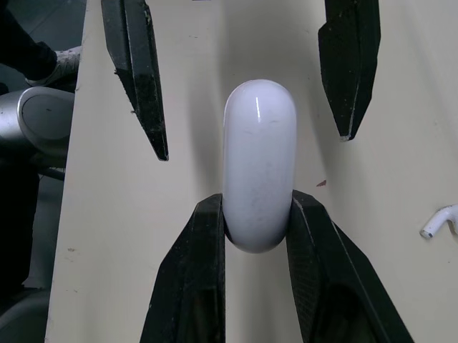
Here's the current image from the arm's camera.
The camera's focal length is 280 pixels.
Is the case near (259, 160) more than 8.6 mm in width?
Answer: yes
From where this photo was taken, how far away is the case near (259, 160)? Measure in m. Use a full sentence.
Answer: The range from the camera to the case near (259, 160) is 0.073 m.
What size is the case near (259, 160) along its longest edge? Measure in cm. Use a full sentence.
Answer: The physical length of the case near (259, 160) comes to roughly 4.9 cm.
